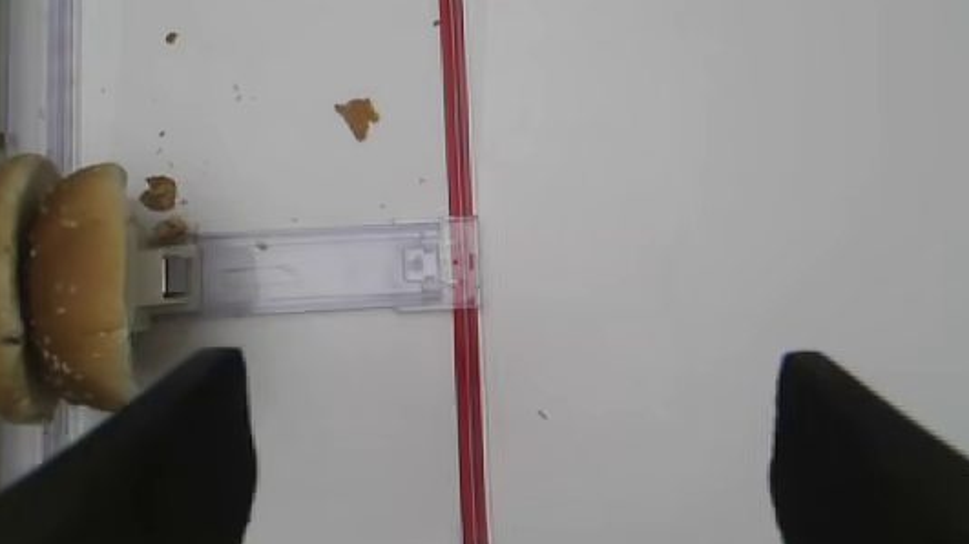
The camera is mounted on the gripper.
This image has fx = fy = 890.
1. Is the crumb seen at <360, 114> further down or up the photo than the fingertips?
Up
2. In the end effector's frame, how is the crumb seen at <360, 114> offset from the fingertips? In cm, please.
6.3 centimeters to the left / 4.1 centimeters down / 26.2 centimeters forward
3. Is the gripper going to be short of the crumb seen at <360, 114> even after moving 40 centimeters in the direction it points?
No
